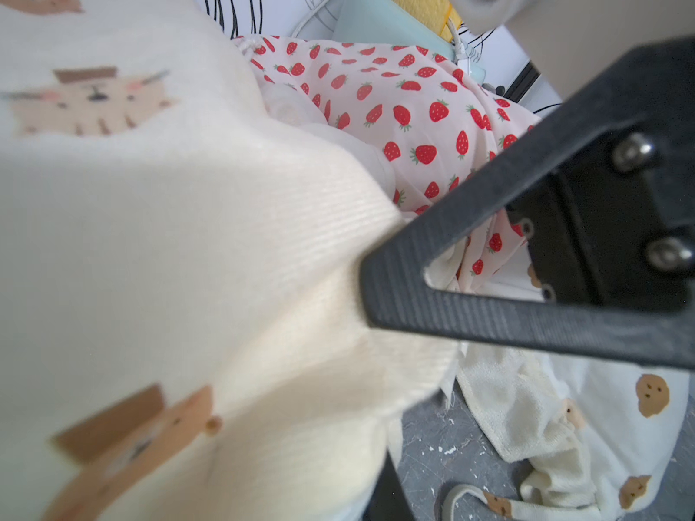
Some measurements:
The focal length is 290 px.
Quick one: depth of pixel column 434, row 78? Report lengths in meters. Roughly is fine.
Roughly 0.26 meters.
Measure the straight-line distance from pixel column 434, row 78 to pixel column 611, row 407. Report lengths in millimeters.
Roughly 323 millimeters.
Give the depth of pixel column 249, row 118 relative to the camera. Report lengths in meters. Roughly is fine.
Roughly 0.07 meters.
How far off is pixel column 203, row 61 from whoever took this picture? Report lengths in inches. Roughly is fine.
Roughly 3 inches.
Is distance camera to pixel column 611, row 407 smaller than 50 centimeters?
Yes.
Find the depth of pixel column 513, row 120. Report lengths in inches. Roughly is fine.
Roughly 10 inches.
